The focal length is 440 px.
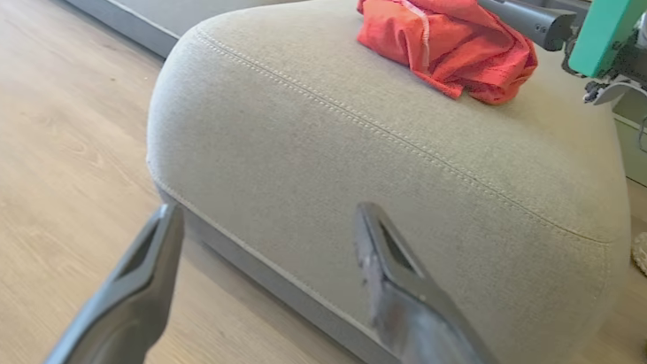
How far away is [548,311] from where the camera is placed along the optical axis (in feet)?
1.379

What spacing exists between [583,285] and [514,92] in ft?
0.728

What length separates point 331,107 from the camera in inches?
17.83

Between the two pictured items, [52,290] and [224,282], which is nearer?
[52,290]

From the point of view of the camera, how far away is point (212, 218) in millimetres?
566

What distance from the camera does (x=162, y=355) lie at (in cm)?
52.6

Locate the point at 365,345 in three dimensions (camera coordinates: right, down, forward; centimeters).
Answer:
(4.9, 19.5, 53.5)

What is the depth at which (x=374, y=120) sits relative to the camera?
44.4cm

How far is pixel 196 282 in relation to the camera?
24.77 inches

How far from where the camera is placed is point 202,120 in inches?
20.12

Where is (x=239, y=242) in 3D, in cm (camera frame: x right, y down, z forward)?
(-11.0, 7.8, 56.0)

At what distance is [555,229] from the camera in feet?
1.337

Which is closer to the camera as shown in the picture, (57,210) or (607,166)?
(607,166)

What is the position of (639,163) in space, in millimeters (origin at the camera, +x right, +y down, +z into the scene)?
(1036, -63, 1506)

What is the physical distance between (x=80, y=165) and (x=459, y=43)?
2.108 feet

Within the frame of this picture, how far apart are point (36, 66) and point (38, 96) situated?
130mm

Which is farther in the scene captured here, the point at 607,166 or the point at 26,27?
the point at 26,27

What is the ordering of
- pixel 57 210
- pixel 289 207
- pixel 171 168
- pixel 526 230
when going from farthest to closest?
pixel 57 210 → pixel 171 168 → pixel 289 207 → pixel 526 230

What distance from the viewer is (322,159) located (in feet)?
1.508

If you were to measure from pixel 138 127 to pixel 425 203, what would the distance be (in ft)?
2.181

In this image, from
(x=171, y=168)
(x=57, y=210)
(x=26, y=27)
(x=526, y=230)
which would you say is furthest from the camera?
(x=26, y=27)

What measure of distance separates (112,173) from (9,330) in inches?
12.67

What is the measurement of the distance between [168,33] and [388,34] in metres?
0.721
